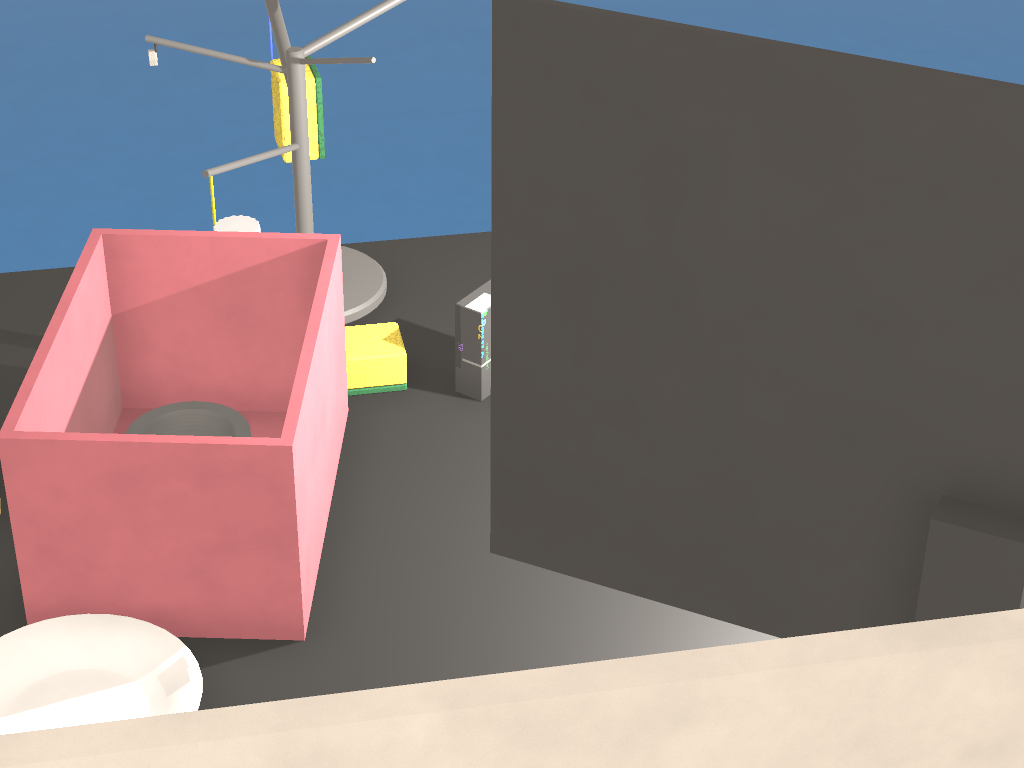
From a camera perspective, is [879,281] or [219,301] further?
[219,301]

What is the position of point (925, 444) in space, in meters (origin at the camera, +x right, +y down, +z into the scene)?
(0.227, 0.033, 1.062)

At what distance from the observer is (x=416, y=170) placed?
12.458 feet

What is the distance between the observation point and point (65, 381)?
1.447 metres

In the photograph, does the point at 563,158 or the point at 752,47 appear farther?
the point at 563,158

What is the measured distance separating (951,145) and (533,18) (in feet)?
0.761

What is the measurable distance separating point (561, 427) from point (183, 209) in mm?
2592

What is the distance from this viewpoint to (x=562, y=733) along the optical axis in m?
0.864

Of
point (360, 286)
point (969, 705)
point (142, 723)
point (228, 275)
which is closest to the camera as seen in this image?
point (142, 723)

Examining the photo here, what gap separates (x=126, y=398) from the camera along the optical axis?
64.33 inches

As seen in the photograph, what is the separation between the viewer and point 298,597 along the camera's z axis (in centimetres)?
137.0

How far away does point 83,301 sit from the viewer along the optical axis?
149.5 centimetres

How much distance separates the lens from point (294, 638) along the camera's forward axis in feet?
4.563

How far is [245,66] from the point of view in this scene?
4.216 meters

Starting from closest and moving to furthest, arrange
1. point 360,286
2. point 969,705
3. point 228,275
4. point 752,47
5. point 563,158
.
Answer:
point 969,705
point 752,47
point 563,158
point 228,275
point 360,286

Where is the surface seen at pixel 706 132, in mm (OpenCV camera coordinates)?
(103, -133, 1025)

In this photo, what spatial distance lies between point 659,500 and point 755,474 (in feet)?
0.225

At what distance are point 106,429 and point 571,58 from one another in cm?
68.9

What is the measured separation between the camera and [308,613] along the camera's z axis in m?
1.409

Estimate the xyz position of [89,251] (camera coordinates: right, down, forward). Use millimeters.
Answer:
(-333, -104, 1524)

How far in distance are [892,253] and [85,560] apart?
0.637 meters

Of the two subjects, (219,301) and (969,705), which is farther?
(219,301)

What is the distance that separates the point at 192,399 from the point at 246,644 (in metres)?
0.311
